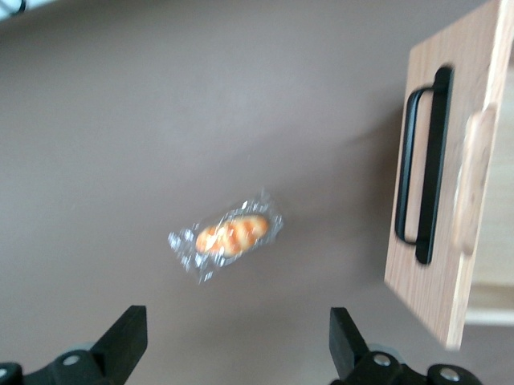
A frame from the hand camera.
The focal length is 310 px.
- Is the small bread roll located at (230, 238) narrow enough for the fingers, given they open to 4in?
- yes
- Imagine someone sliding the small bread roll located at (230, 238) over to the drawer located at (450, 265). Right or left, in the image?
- right
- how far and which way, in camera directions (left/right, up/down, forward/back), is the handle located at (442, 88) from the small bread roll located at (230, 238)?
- 9.0in right, 7.0in up and 8.6in back
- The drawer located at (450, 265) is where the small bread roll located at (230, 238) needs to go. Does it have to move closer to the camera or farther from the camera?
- closer
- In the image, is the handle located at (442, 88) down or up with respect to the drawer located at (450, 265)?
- up
